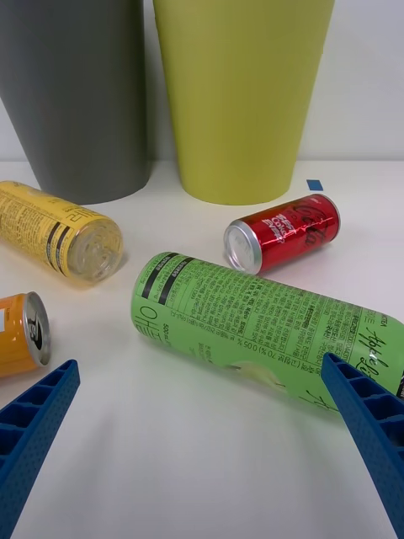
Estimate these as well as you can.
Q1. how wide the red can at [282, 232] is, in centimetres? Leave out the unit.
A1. 5.1

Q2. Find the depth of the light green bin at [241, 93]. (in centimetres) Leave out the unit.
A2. 33.2

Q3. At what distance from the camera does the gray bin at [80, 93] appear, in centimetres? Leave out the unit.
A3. 35.0

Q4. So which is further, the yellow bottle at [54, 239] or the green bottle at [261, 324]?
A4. yellow bottle

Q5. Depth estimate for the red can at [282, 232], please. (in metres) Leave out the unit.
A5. 0.287

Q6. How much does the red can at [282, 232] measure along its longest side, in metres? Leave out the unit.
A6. 0.116

